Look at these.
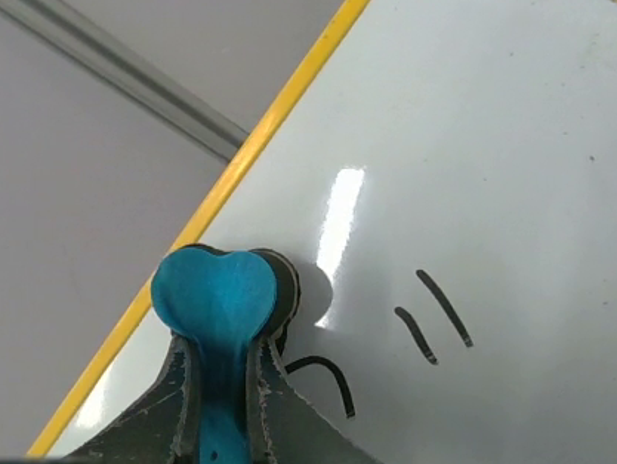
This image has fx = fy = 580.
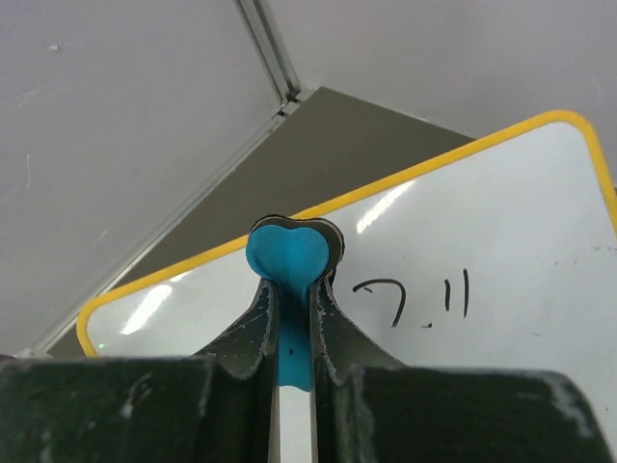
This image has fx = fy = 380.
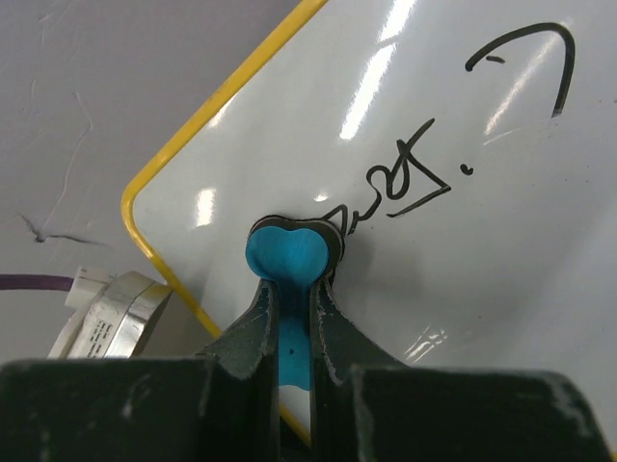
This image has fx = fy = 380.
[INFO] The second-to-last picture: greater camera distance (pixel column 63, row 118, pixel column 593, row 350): pixel column 63, row 118
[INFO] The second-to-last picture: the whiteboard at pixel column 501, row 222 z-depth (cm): 20
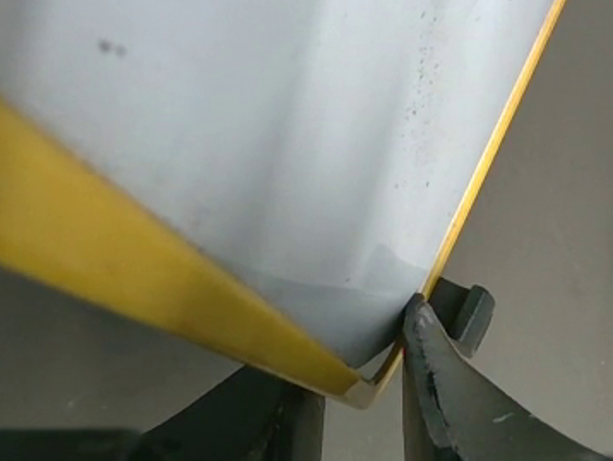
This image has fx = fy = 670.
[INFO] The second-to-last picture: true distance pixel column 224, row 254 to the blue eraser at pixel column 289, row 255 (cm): 5
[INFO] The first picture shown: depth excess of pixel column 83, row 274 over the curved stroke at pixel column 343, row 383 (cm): 34
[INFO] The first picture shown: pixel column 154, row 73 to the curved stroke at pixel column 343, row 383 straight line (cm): 43
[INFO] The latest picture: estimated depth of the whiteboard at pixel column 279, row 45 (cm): 8
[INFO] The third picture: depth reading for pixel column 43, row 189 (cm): 38
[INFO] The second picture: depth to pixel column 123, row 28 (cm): 39
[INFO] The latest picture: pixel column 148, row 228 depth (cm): 7
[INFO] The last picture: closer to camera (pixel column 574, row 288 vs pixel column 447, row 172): pixel column 447, row 172
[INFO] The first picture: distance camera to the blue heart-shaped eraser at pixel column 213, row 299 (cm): 13
